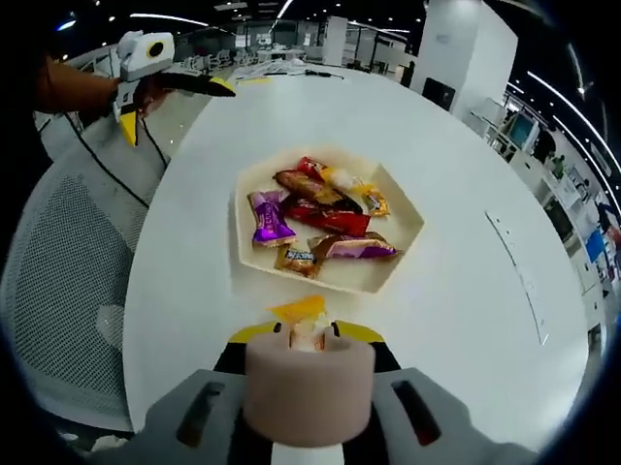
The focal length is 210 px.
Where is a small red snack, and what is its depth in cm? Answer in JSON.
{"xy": [347, 223], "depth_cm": 20.4}
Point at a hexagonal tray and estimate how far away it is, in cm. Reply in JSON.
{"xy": [347, 275], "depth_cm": 19.1}
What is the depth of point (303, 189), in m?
0.23
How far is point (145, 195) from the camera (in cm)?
25.1
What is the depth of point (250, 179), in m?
0.24
